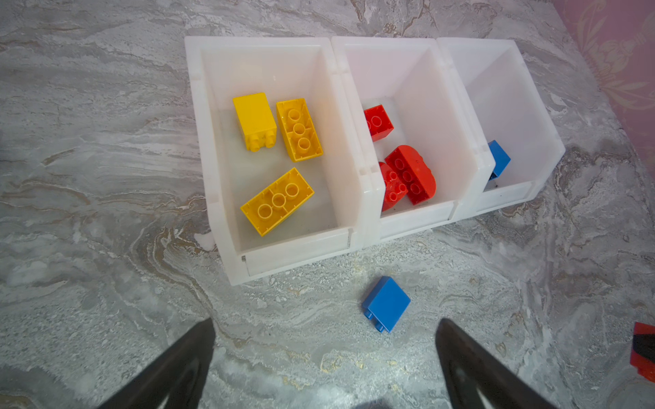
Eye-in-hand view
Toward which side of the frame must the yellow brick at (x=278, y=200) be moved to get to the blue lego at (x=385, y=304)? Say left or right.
right

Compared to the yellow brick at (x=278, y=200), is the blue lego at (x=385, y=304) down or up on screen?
down

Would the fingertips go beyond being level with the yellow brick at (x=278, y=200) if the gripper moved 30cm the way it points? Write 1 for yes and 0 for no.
1

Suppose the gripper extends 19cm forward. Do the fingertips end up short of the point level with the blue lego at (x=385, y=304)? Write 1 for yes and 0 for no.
0

